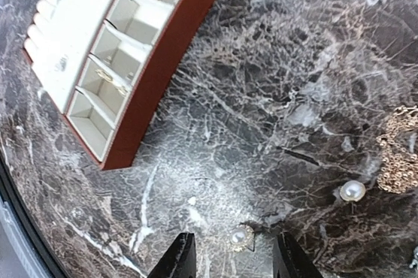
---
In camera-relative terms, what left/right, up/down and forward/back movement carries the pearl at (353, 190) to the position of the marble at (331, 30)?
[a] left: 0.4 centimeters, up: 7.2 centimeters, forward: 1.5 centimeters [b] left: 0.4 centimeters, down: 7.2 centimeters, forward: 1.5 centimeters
[a]

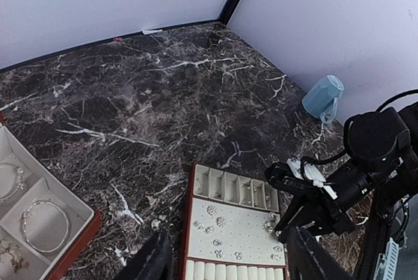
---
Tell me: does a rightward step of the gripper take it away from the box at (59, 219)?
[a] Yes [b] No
[a]

